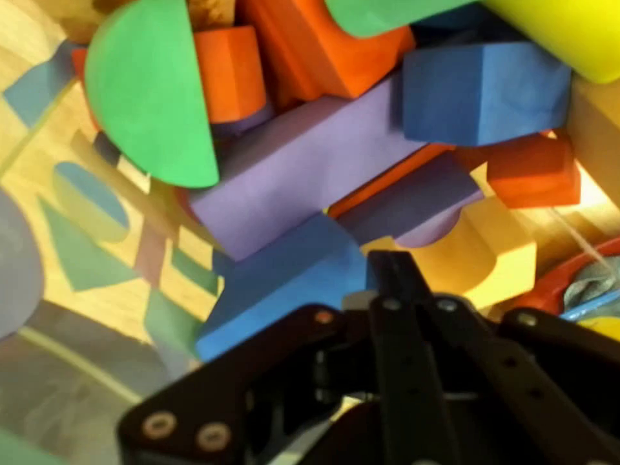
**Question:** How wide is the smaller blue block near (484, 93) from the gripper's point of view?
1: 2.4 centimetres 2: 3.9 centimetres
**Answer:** 2

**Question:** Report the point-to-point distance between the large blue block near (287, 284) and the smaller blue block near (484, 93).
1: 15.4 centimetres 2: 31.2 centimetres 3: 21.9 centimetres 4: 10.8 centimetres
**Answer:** 4

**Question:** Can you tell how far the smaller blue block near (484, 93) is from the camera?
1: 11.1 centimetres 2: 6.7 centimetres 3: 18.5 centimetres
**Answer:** 3

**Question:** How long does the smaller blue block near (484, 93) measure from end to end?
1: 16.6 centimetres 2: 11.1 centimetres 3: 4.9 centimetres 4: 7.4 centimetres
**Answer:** 4

